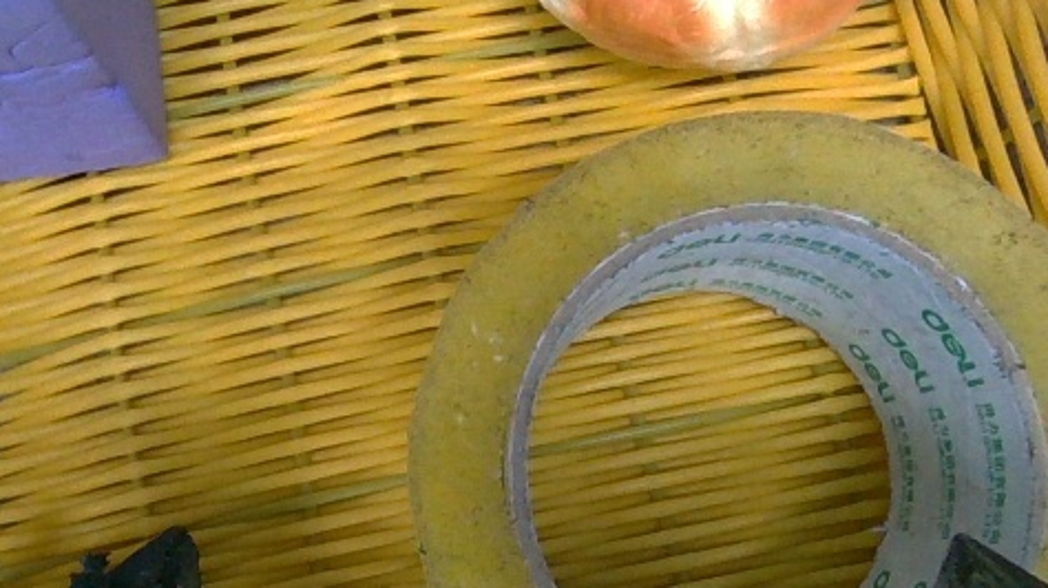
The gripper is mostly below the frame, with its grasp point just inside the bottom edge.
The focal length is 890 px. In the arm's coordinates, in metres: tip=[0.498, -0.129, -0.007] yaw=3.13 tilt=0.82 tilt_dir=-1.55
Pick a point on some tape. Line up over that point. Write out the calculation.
Tape: pixel (476, 522)
Spot straight below the gripper: (553, 585)
Error right in the image ≈ -0.011 m
Error up in the image ≈ 0.009 m
Image right, in the arm's axes = (cos(yaw), sin(yaw)) = (cos(3.13), sin(3.13)) = (-1.000, 0.012)
Image up, in the arm's axes = (-sin(yaw), cos(yaw)) = (-0.012, -1.000)
Move = error right · image right + error up · image up = -0.011 · (-1.000, 0.012) + 0.009 · (-0.012, -1.000) = (0.011, -0.009) m
Goal = tip + move = (0.498, -0.129) + (0.011, -0.009) = (0.509, -0.138) m
Distance to move = √(0.011² + (-0.009)²) = 0.014 m
Lined up to begin with (within 0.02 m)? 0.014 < 0.02, so yes
